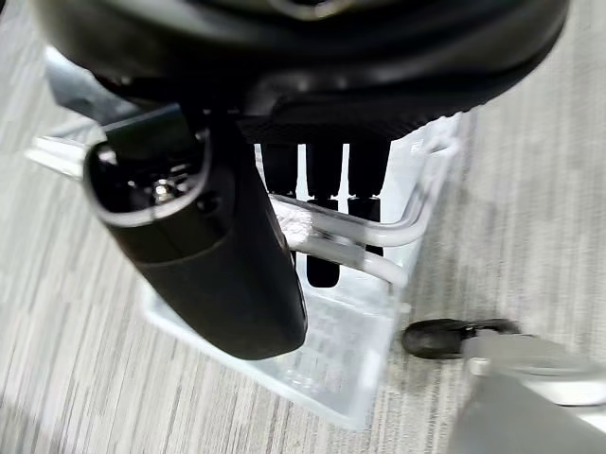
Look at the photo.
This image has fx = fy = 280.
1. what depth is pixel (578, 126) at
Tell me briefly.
Estimated at 54.5 centimeters.
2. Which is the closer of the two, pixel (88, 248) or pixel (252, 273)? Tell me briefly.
Closer: pixel (252, 273)
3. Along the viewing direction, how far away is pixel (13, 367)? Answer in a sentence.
It's roughly 109.6 centimeters from the lens.
